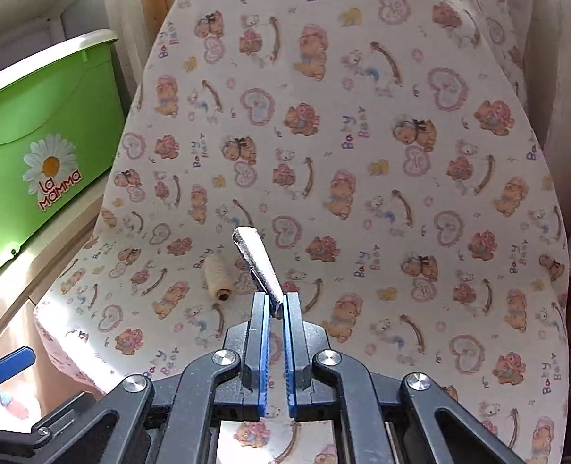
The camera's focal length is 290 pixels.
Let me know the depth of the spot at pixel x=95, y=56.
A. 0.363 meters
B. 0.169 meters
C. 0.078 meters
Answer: A.
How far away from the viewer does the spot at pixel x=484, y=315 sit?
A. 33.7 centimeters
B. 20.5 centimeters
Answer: B.
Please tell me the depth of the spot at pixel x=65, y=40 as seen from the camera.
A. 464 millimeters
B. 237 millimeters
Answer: A.
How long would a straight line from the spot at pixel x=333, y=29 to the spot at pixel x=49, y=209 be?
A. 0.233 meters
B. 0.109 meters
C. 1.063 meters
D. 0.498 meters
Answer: D.
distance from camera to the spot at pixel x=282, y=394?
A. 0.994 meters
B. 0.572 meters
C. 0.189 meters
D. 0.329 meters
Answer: C.
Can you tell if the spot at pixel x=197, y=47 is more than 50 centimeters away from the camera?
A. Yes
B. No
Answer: B.
